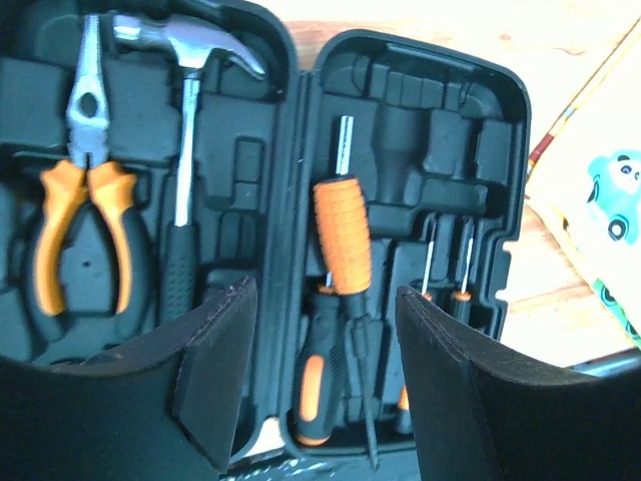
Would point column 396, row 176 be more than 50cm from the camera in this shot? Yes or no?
no

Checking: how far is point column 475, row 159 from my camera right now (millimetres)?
approx. 248mm

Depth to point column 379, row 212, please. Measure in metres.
approx. 0.252m

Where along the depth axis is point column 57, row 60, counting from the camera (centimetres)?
approx. 19.6cm

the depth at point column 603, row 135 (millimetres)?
approx. 290mm

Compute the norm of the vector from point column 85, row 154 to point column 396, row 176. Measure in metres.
approx. 0.173m

